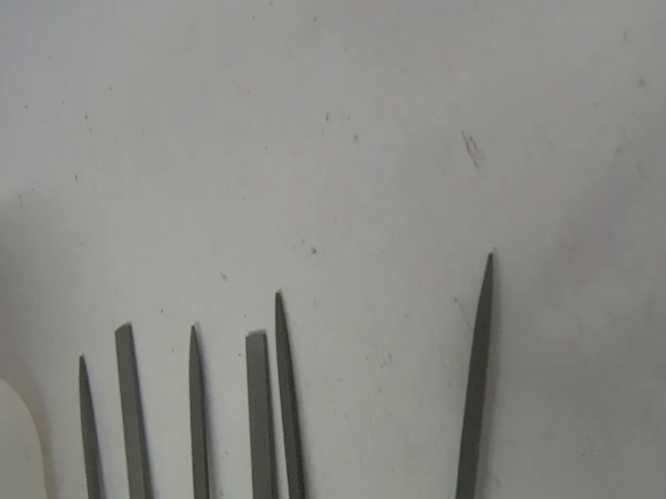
Tell me the distance between the camera and pixel 11,409. -> 204 millimeters
What's the distance between pixel 650,80 and pixel 448,202? -> 53 millimeters
camera to pixel 657,380 distance pls -> 123 millimeters
Distance of pixel 78,68 from the lens? -> 235 millimeters
Which is further into the scene, pixel 145,46 or pixel 650,80? -> Pixel 145,46
